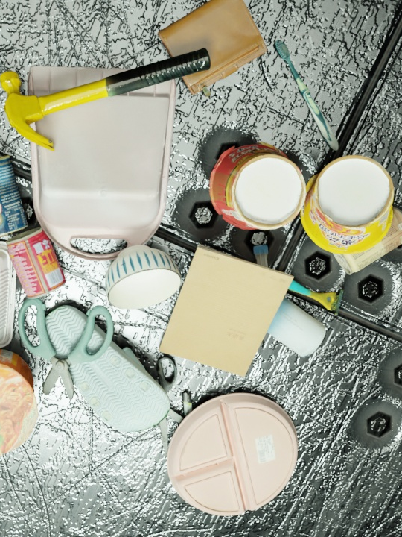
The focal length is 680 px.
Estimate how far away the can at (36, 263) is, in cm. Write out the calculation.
Opposite edges: (23, 232), (46, 294)
Real size ≈ 10.0 cm
Size in pixels = √((46 − 23)² + (294 − 232)²) = 66 px
Depth = focal length × real size / size in pixels = 680 × 10.0 / 66 = 103.0 cm
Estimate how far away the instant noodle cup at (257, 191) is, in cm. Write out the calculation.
Opposite edges: (209, 186), (305, 186)
Real size ≈ 14.4 cm
Size in pixels = 305 − 209 = 96 px
Depth = focal length × real size / size in pixels = 680 × 14.4 / 96 = 102.0 cm
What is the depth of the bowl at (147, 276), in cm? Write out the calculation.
Opposite edges: (104, 278), (181, 278)
Real size ≈ 11.8 cm
Size in pixels = 181 − 104 = 77 px
Depth = focal length × real size / size in pixels = 680 × 11.8 / 77 = 104.2 cm
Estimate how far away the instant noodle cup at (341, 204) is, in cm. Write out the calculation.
Opposite edges: (347, 155), (347, 254)
Real size ≈ 14.6 cm
Size in pixels = 254 − 155 = 99 px
Depth = focal length × real size / size in pixels = 680 × 14.6 / 99 = 100.3 cm
